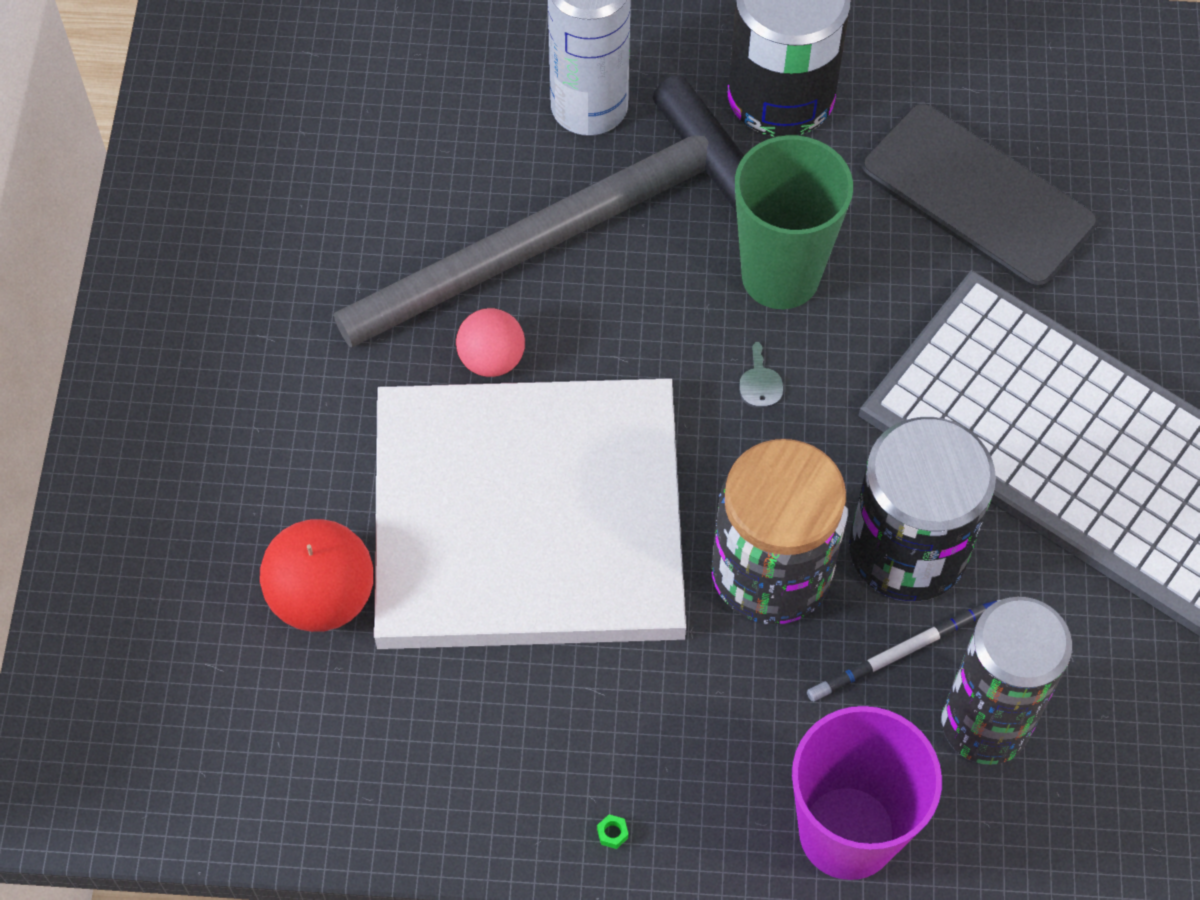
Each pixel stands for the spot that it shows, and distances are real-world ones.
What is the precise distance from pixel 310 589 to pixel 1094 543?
478 millimetres

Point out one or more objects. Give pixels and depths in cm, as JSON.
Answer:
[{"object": "nut", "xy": [614, 822], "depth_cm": 127.4}, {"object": "cup", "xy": [790, 201], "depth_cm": 142.2}]

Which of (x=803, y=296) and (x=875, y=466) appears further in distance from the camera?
(x=803, y=296)

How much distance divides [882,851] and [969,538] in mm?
202

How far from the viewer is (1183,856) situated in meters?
1.272

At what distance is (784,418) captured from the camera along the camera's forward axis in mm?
1403

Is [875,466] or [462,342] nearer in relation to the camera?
[875,466]

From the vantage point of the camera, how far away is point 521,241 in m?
1.435

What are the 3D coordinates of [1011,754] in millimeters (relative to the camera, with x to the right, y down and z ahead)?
(241, 178, 1284)

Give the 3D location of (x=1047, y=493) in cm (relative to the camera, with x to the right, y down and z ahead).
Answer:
(27.7, 2.7, 136.0)

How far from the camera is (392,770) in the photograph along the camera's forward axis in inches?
50.95

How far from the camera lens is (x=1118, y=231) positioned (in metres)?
1.469

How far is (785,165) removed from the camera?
139.3 cm

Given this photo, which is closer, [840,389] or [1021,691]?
[1021,691]

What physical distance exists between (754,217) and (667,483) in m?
0.172

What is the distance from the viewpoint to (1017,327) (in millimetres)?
1415

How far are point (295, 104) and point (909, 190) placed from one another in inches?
16.73

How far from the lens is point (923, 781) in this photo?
1.212m
